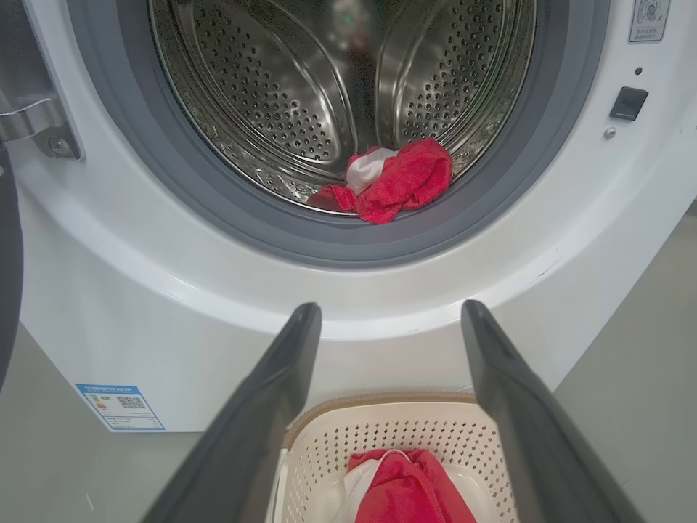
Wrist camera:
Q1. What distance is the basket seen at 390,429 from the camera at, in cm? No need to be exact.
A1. 43

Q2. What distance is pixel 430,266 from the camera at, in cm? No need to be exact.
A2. 33

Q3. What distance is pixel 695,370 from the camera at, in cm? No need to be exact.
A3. 59

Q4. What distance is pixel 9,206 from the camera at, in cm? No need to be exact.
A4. 22

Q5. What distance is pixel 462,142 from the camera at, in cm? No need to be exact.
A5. 32

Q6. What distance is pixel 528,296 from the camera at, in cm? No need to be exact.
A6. 33

